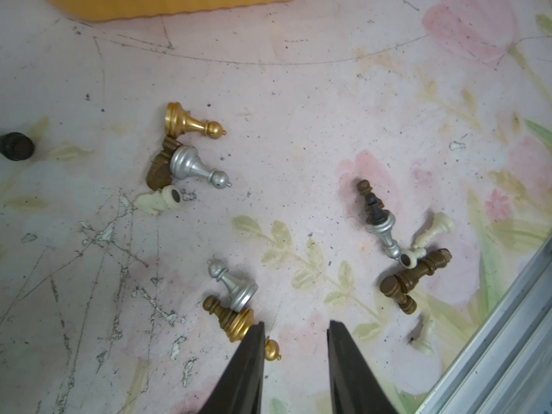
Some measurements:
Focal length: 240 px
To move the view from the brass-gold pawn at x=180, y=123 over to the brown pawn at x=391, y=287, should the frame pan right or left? right
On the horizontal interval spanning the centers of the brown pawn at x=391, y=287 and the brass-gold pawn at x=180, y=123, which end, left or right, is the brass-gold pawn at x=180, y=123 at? left
